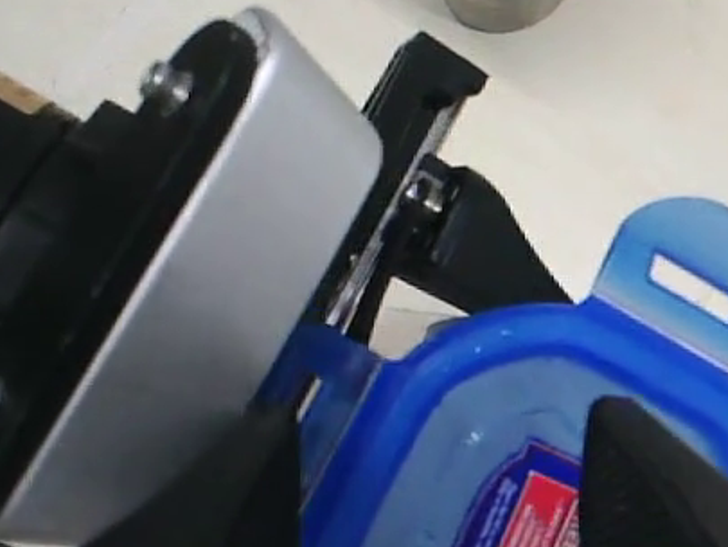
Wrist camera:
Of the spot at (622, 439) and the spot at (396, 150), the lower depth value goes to the spot at (622, 439).
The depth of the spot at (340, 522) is 5.1 in.
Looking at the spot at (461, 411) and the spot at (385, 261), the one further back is the spot at (385, 261).
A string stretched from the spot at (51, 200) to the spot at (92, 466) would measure 1.5 in.
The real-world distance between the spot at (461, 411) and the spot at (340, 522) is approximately 1.0 in.
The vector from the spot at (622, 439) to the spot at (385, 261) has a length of 3.2 in.
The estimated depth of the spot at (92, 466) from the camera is 4.6 in.
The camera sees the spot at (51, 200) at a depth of 5.1 in.
